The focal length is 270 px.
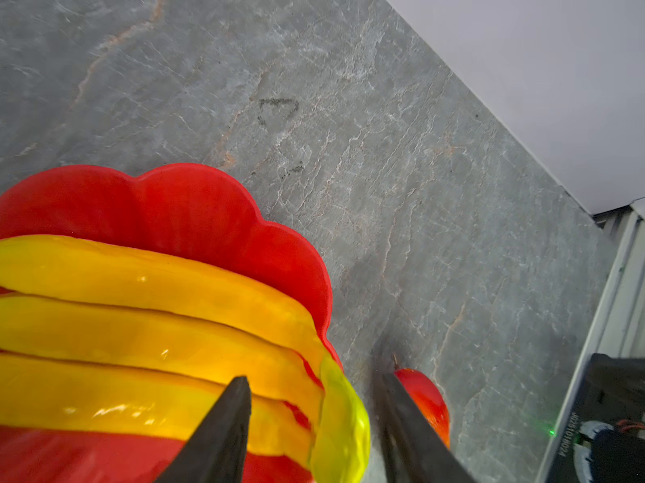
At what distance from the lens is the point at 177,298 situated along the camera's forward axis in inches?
6.80

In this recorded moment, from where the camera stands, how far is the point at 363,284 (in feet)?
0.85

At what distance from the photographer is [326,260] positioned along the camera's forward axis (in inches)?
9.99

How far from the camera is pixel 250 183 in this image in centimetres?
24.8

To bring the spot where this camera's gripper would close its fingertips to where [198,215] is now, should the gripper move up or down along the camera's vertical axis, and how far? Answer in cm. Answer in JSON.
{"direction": "up", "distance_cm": 6.8}

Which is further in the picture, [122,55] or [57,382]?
[122,55]

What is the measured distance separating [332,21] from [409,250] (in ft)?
0.89

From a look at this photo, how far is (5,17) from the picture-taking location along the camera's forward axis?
0.21m

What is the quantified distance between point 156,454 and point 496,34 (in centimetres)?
50.9

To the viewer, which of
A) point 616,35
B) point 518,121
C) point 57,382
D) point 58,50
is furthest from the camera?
point 518,121

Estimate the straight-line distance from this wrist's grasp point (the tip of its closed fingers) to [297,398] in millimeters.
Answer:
77

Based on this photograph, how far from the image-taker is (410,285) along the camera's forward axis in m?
0.28

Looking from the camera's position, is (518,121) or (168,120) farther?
(518,121)

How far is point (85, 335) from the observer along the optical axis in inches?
6.04

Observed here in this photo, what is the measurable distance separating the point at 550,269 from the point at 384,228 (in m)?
0.21

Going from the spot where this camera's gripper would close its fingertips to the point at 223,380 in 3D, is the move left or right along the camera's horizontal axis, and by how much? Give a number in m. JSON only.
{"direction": "left", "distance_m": 0.058}

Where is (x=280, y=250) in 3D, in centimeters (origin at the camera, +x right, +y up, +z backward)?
(-3.1, -0.7, -20.1)

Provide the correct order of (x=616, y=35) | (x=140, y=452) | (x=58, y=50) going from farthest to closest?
(x=616, y=35) → (x=58, y=50) → (x=140, y=452)

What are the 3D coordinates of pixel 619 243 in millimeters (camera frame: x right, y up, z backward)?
(399, -3, -391)

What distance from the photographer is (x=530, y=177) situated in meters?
0.36

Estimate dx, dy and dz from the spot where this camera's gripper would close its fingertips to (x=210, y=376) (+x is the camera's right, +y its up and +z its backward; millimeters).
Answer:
(-66, -31, -77)

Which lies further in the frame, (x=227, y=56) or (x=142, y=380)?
(x=227, y=56)

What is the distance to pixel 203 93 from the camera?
254 millimetres

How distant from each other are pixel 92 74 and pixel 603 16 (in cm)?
49.6

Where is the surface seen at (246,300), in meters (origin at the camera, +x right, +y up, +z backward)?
(-0.051, -0.038, -0.182)

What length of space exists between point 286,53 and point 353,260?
223mm

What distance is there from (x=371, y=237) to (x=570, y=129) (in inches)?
11.78
